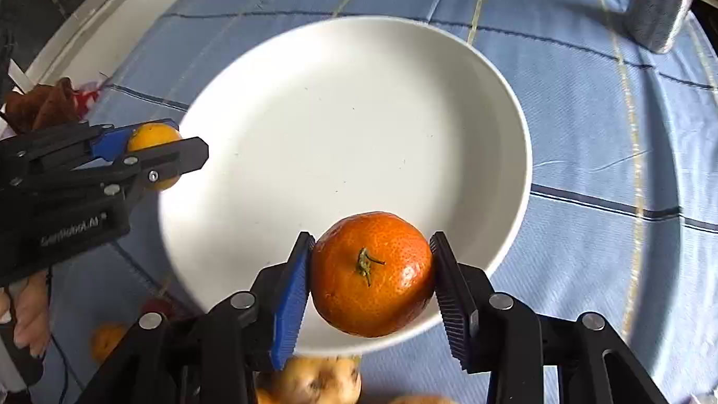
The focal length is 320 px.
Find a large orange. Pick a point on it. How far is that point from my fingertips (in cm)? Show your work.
Where the fingertips would meet: at (376, 247), depth ≈ 12.9 cm
Large orange: at (372, 261), depth ≈ 9.0 cm
Forward = object depth − fingertip depth = 9.0 − 12.9 = -3.9 cm
Right of the fingertips ≈ -0.1 cm
Down from the fingertips ≈ -0.7 cm
Straight-line distance = √(forward² + right² + down²) = √((-3.9)² + (-0.1)² + (-0.7)²) = 4.0 cm
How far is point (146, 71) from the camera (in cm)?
36.4
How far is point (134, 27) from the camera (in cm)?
98.6
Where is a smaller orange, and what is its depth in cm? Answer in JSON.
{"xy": [152, 134], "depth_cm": 14.4}
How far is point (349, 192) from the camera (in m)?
0.208
